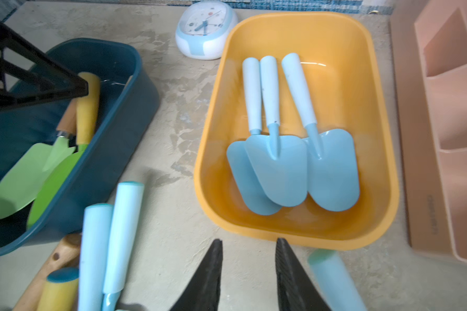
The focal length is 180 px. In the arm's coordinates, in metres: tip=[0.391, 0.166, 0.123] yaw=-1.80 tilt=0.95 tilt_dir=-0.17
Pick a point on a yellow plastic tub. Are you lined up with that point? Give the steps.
Yellow plastic tub: pixel (371, 119)
Where the gripper would land if lowered vertically: (256, 253)
Gap right in the image ≈ 0.115 m
Gap up in the image ≈ 0.108 m
Image right, in the arm's axes = (cos(yaw), sin(yaw)) = (cos(-1.80), sin(-1.80)) = (-0.227, -0.974)
Image up, in the arm's axes = (-sin(yaw), cos(yaw)) = (0.974, -0.227)
Move = gap right · image right + gap up · image up = 0.115 · (-0.227, -0.974) + 0.108 · (0.974, -0.227) = (0.079, -0.137) m
New position = tip + move = (0.391, 0.166) + (0.079, -0.137) = (0.470, 0.029) m
Length of the move = √(0.079² + (-0.137)²) = 0.158 m
Lined up (within 0.02 m)? 0.158 ≥ 0.02, so no
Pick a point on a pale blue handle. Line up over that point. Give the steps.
Pale blue handle: pixel (334, 280)
Where the gripper would land if lowered vertically: (256, 253)
Gap right in the image ≈ 0.058 m
Gap up in the image ≈ -0.016 m
Image right, in the arm's axes = (cos(yaw), sin(yaw)) = (cos(-1.80), sin(-1.80)) = (-0.227, -0.974)
Image up, in the arm's axes = (-sin(yaw), cos(yaw)) = (0.974, -0.227)
Move = gap right · image right + gap up · image up = 0.058 · (-0.227, -0.974) + (-0.016) · (0.974, -0.227) = (-0.029, -0.053) m
New position = tip + move = (0.391, 0.166) + (-0.029, -0.053) = (0.362, 0.113) m
Length of the move = √((-0.029)² + (-0.053)²) = 0.060 m
Lined up to begin with (within 0.02 m)? 0.060 ≥ 0.02, so no
